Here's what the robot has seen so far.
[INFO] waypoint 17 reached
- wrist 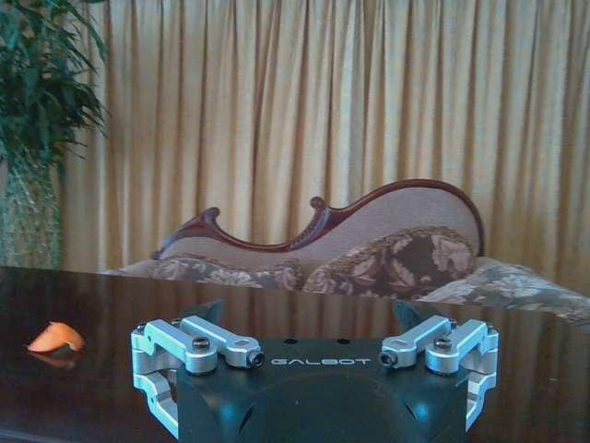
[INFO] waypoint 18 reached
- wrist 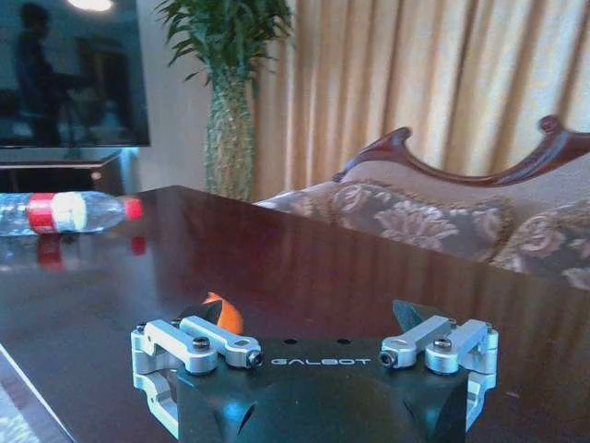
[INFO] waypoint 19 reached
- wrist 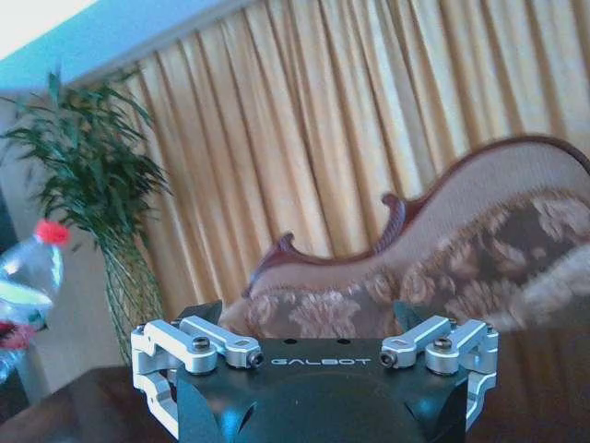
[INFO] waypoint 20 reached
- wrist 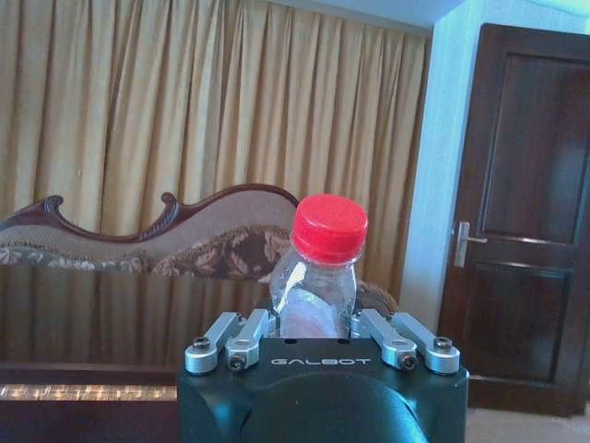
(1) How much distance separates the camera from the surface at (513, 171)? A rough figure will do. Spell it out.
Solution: six feet
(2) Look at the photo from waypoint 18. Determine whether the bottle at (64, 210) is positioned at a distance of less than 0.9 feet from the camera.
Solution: nope
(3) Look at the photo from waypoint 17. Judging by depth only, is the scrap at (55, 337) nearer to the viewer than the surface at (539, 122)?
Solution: yep
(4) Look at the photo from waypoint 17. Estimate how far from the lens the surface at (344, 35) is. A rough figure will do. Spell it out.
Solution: seven feet
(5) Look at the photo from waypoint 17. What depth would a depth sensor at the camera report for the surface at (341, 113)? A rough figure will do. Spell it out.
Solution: seven feet
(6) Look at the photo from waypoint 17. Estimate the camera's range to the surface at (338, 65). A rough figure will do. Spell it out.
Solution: seven feet
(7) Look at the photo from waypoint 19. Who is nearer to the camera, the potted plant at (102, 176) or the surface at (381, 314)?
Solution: the surface at (381, 314)
